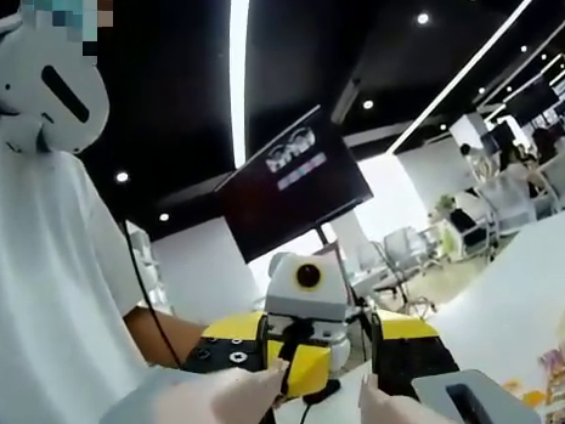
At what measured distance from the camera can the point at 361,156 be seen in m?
5.192

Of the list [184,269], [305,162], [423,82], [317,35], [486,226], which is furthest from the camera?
[184,269]

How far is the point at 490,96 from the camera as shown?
155.12 inches

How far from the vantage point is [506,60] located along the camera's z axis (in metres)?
2.927

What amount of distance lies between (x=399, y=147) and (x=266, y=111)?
11.341 ft

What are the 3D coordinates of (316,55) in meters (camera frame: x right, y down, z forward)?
(0.320, -1.701, 2.406)

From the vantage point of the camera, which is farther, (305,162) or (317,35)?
(317,35)

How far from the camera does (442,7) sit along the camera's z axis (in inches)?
72.07

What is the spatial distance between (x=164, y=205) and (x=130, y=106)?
2.019m

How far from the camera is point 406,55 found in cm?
266.6

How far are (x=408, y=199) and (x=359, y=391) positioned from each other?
205.86 inches

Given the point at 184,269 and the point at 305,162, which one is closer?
the point at 305,162

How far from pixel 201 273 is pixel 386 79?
429.4 cm

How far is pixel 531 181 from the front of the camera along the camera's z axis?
4.171ft

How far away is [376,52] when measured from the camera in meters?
2.545

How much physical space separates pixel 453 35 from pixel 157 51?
11.919 feet

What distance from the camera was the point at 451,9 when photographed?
6.018 feet

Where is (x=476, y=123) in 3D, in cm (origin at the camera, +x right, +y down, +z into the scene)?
(435.1, -198.7, 434.0)

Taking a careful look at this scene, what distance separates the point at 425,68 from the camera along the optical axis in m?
3.011

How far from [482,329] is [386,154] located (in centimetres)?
540.3

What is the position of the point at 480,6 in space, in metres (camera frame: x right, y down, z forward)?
(2.428, -2.647, 1.718)

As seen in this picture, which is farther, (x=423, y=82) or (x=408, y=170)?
(x=408, y=170)

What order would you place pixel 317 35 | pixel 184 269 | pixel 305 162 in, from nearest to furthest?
pixel 305 162, pixel 317 35, pixel 184 269
